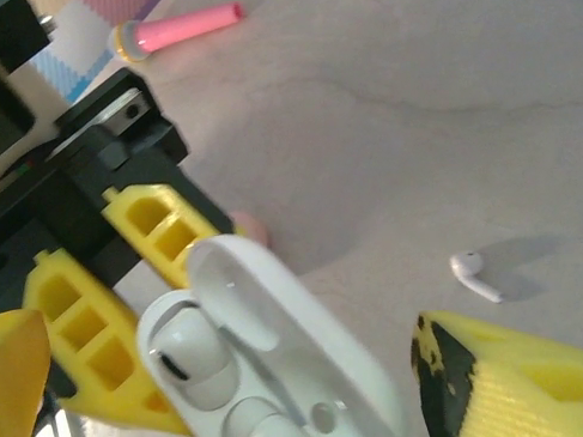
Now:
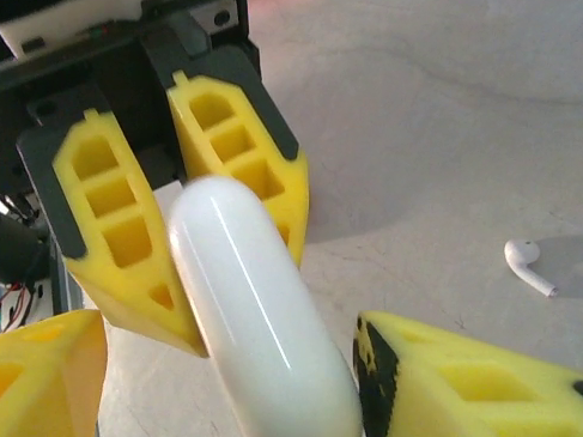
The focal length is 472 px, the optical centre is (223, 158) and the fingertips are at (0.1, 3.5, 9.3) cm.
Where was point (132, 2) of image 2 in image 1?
[45, 129]
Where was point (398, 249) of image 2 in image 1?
[357, 277]
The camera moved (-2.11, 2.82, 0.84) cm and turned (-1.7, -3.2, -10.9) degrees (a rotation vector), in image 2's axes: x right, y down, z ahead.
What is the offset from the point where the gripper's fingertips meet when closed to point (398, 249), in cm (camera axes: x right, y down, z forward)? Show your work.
In image 1: (357, 277)
Lens distortion: small
Corrected for the turn = (357, 277) rotated by (1.7, 3.2, 10.9) degrees = (361, 290)
Disparity in y = 290 - 249 = 41 px
Pixels from centre = 290 - 158 = 132 px
Depth = (focal length × move down - pixels from centre × move ahead) / disparity = (472 × 2.82 - 132 × 0.84) / 41 = (1331.04 - 110.88) / 41 = 1220.16 / 41 = 29.8 cm
Right of the camera = (x - centre x) × depth / focal length = (398 - 223) × 29.8 / 472 = 11.0 cm
Down from the camera = (y - centre y) × depth / focal length = (249 - 158) × 29.8 / 472 = 5.7 cm
Offset = (right, down, depth) - fingertips = (11.0, 5.7, 29.8) - (0.1, 3.5, 9.3) = (10.9, 2.2, 20.5) cm
Would the fingertips close on that exact spot? no
